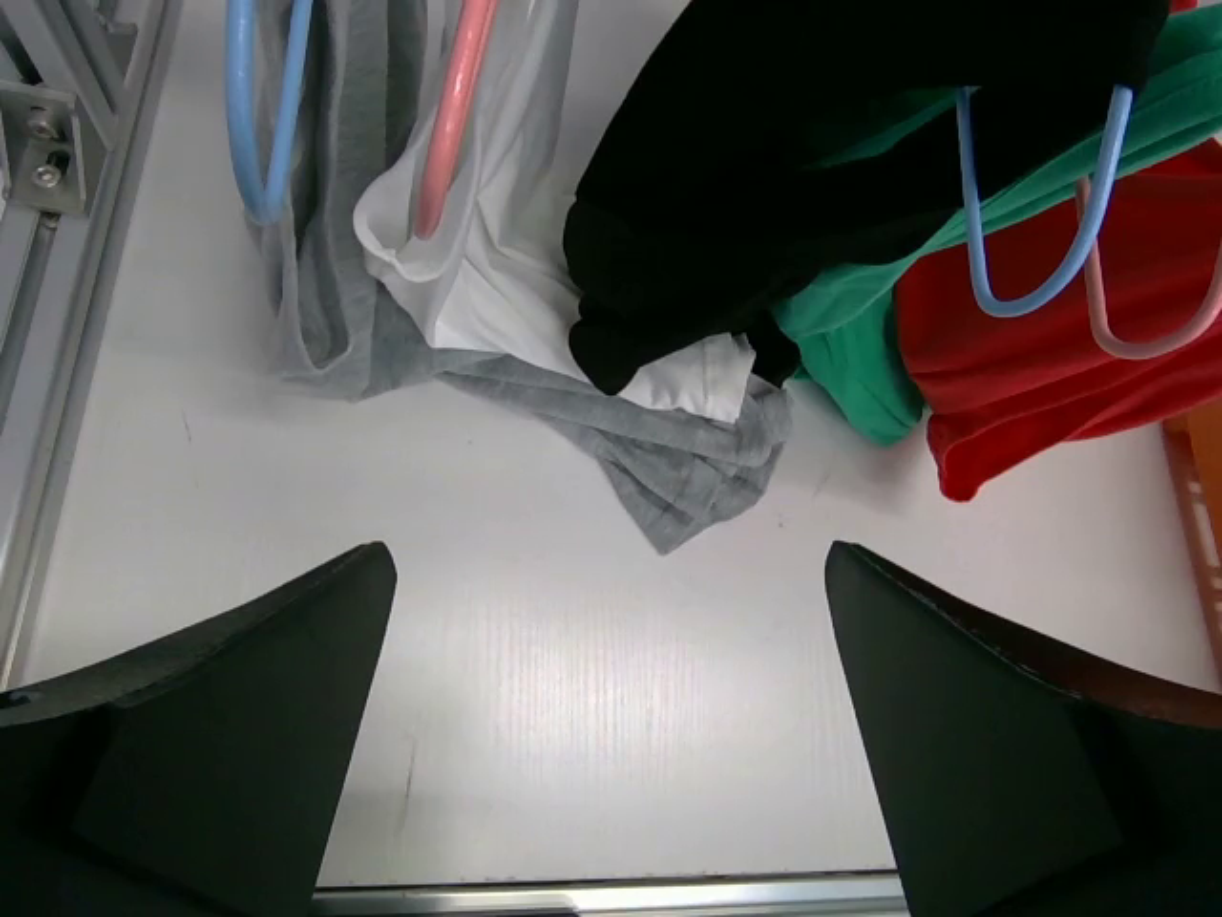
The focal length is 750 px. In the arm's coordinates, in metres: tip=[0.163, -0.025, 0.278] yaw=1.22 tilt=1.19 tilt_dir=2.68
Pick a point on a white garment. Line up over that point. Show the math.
White garment: at (485, 285)
Spot straight below the gripper: (473, 645)
Error right in the image ~ -0.010 m
Error up in the image ~ 0.185 m
Image right, in the arm's axes = (cos(yaw), sin(yaw)) = (cos(1.22), sin(1.22)) = (0.344, 0.939)
Image up, in the arm's axes = (-sin(yaw), cos(yaw)) = (-0.939, 0.344)
Move = error right * image right + error up * image up = -0.010 * (0.344, 0.939) + 0.185 * (-0.939, 0.344) = (-0.177, 0.054) m
Goal = tip + move = (0.163, -0.025) + (-0.177, 0.054) = (-0.014, 0.029) m
Distance to move = sqrt((-0.177)**2 + 0.054**2) = 0.185 m
Lined up before moving (within 0.02 m)? 0.185 >= 0.02, so no
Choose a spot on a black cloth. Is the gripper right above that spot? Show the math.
Black cloth: at (701, 220)
Spot straight below the gripper: (473, 645)
Error right in the image ~ 0.070 m
Error up in the image ~ 0.166 m
Image right, in the arm's axes = (cos(yaw), sin(yaw)) = (cos(1.22), sin(1.22)) = (0.344, 0.939)
Image up, in the arm's axes = (-sin(yaw), cos(yaw)) = (-0.939, 0.344)
Move = error right * image right + error up * image up = 0.070 * (0.344, 0.939) + 0.166 * (-0.939, 0.344) = (-0.132, 0.123) m
Goal = tip + move = (0.163, -0.025) + (-0.132, 0.123) = (0.031, 0.098) m
Distance to move = sqrt((-0.132)**2 + 0.123**2) = 0.180 m
Lined up (within 0.02 m)? 0.180 >= 0.02, so no
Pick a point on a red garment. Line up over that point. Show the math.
Red garment: at (1012, 386)
Spot straight below the gripper: (473, 645)
Error right in the image ~ 0.260 m
Error up in the image ~ 0.129 m
Image right, in the arm's axes = (cos(yaw), sin(yaw)) = (cos(1.22), sin(1.22)) = (0.344, 0.939)
Image up, in the arm's axes = (-sin(yaw), cos(yaw)) = (-0.939, 0.344)
Move = error right * image right + error up * image up = 0.260 * (0.344, 0.939) + 0.129 * (-0.939, 0.344) = (-0.032, 0.289) m
Goal = tip + move = (0.163, -0.025) + (-0.032, 0.289) = (0.131, 0.264) m
Distance to move = sqrt((-0.032)**2 + 0.289**2) = 0.291 m
Lined up before moving (within 0.02 m)? 0.291 >= 0.02, so no
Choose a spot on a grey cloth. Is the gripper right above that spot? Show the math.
Grey cloth: at (684, 472)
Spot straight below the gripper: (473, 645)
Error right in the image ~ 0.113 m
Error up in the image ~ 0.099 m
Image right, in the arm's axes = (cos(yaw), sin(yaw)) = (cos(1.22), sin(1.22)) = (0.344, 0.939)
Image up, in the arm's axes = (-sin(yaw), cos(yaw)) = (-0.939, 0.344)
Move = error right * image right + error up * image up = 0.113 * (0.344, 0.939) + 0.099 * (-0.939, 0.344) = (-0.054, 0.140) m
Goal = tip + move = (0.163, -0.025) + (-0.054, 0.140) = (0.109, 0.115) m
Distance to move = sqrt((-0.054)**2 + 0.140**2) = 0.150 m
Lined up (within 0.02 m)? 0.150 >= 0.02, so no
